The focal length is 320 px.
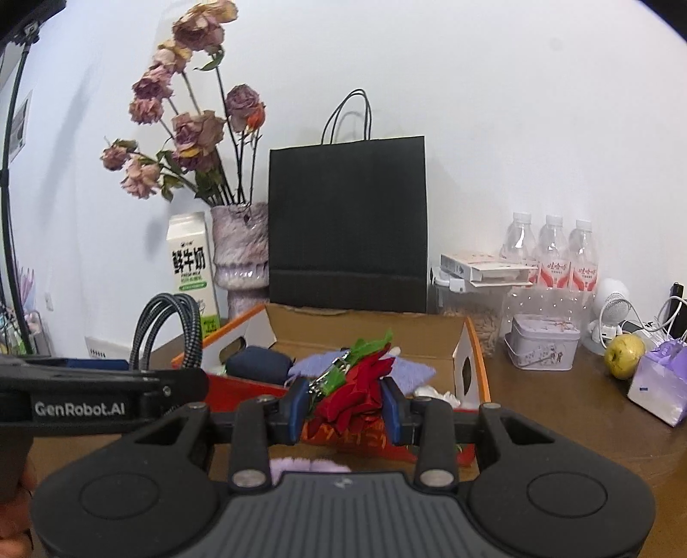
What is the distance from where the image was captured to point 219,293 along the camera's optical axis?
0.613 metres

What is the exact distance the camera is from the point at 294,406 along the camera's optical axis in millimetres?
101

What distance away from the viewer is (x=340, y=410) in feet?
0.437

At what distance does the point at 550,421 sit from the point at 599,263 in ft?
1.138

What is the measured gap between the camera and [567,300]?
442mm

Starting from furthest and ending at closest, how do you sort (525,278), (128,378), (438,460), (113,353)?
1. (113,353)
2. (525,278)
3. (128,378)
4. (438,460)

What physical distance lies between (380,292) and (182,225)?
0.357 m

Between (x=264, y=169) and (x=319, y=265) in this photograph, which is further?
(x=264, y=169)

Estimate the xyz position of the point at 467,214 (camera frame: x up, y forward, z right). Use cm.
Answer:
(16.1, 50.1, 20.8)

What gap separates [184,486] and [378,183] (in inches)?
17.02

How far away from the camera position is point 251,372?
0.328 m

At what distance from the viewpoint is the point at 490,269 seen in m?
0.371

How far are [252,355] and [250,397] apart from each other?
0.283 feet

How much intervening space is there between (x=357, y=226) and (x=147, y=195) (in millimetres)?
346

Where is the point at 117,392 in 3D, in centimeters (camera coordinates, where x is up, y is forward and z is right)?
(-3.3, 10.0, -9.1)

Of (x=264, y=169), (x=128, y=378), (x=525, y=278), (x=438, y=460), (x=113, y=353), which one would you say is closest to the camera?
(x=438, y=460)

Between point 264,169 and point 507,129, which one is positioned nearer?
point 507,129

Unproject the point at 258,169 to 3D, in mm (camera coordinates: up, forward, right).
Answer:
(276, 572, -172)

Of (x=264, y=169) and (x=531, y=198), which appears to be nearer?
(x=531, y=198)

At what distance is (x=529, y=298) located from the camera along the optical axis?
46.0cm

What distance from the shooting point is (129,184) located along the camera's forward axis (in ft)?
1.282

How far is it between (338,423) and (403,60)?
58.7 cm

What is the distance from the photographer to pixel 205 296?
52.0cm
